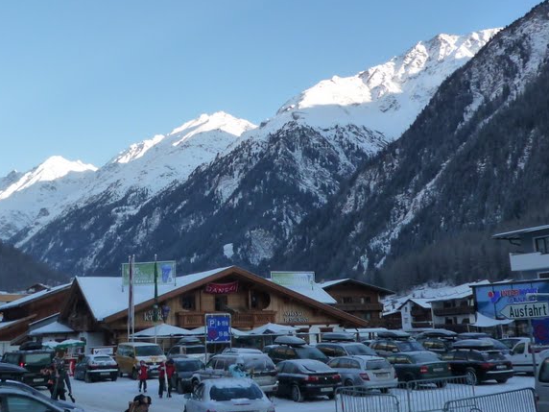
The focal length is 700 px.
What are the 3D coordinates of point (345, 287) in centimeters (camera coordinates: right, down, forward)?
(780, 912, 8126)

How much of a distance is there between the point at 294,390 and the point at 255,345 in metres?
25.6

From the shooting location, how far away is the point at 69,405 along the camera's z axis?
1599 centimetres

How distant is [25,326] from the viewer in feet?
221

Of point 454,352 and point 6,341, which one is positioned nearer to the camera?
point 454,352

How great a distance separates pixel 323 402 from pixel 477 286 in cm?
4020

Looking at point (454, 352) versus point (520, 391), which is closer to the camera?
point (520, 391)

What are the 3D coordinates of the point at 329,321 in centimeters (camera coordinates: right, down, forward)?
(443, 943, 5952)

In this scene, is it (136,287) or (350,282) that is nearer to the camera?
(136,287)

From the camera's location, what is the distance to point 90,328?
2084 inches

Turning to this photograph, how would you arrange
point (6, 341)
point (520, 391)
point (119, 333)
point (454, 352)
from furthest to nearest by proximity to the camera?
point (6, 341) → point (119, 333) → point (454, 352) → point (520, 391)

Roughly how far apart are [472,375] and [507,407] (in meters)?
10.6

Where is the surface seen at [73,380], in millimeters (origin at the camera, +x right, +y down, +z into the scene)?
(-11552, 9986, 40363)

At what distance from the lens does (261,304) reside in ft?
188

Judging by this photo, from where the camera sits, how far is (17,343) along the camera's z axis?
66198mm

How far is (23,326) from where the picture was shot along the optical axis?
221ft

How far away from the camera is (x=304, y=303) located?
58338 millimetres

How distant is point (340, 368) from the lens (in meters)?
27.6

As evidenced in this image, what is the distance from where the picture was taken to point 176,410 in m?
24.1

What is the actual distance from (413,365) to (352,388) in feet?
34.5

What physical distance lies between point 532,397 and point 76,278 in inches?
1729

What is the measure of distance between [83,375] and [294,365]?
17619mm

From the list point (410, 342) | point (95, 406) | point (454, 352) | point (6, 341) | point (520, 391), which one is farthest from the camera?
point (6, 341)
